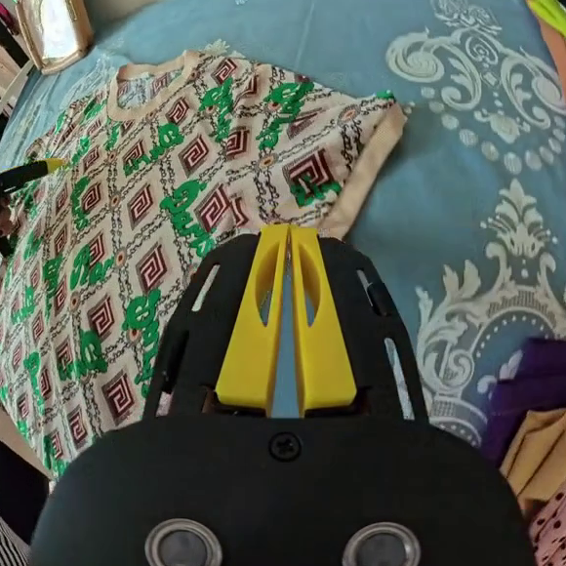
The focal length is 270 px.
Tell me how far into the scene point <279, 1> sits, measured from the camera. A rough figure will do. Reply in plain English.
=> The range from the camera to point <279, 1> is 31 centimetres.
Guess how far point <490, 312> is from the lens. A rough figure will do. Reply in plain English.
=> In this image, the depth of point <490, 312> is roughly 18 centimetres.
camera to point <456, 362> distance pls
A rough figure will do. Reply in plain English.
=> The estimated depth of point <456, 362> from the camera is 18 centimetres.
Could you figure out which of point <216, 84> and point <378, 201> is farther away? Reply in plain English.
=> Of point <216, 84> and point <378, 201>, the more remote from the camera is point <216, 84>.
